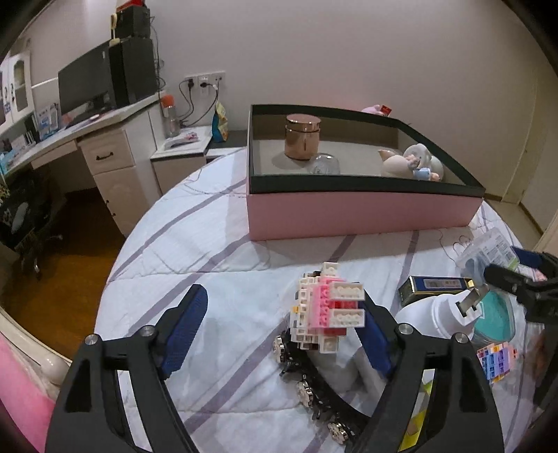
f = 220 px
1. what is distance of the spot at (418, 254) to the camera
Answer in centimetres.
It's roughly 16.2 cm from the lens.
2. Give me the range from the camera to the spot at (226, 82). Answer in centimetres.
About 98.8 cm.
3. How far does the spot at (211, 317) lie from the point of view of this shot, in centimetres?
12.1 cm from the camera.
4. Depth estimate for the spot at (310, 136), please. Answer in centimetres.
The camera is 24.5 cm from the spot at (310, 136).
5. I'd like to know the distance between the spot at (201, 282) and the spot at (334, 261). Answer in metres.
Around 0.098 m, point to point.
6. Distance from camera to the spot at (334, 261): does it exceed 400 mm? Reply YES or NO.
NO
